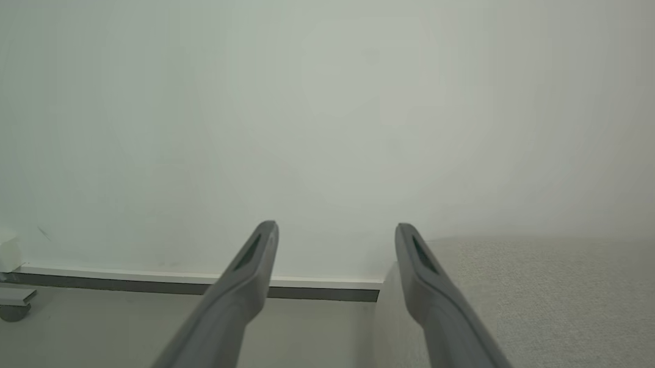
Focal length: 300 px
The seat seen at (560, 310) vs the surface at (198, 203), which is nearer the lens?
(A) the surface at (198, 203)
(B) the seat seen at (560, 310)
(B) the seat seen at (560, 310)
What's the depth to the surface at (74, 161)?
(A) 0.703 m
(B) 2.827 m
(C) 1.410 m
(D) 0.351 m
(A) 0.703 m
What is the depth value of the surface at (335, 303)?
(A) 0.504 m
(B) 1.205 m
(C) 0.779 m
(C) 0.779 m
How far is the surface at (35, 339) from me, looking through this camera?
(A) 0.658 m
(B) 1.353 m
(A) 0.658 m
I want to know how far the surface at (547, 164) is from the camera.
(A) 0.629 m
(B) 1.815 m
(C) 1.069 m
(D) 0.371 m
(A) 0.629 m
